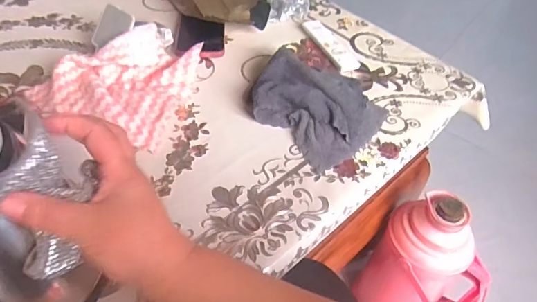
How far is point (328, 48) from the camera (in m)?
0.697
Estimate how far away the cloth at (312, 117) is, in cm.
58.7
